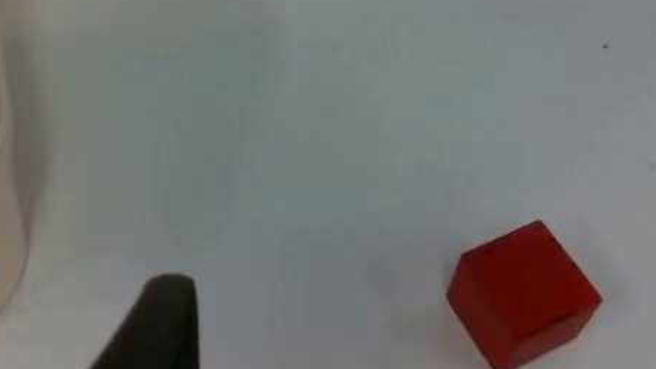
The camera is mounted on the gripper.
### Ignore everything else; how wide is the red block? Tell me briefly.
The breadth of the red block is about 6.6 centimetres.

### What distance is the red block from the camera at? Tell me briefly.
From the lens, the red block is about 43.8 centimetres away.

